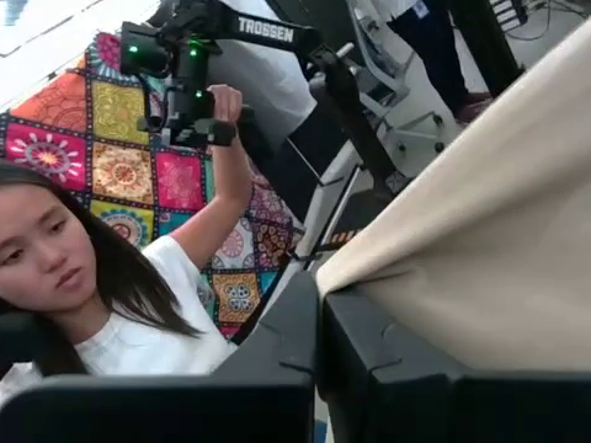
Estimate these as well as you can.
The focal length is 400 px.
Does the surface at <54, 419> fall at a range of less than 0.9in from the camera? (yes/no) No
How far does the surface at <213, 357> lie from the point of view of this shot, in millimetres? Approx. 647mm
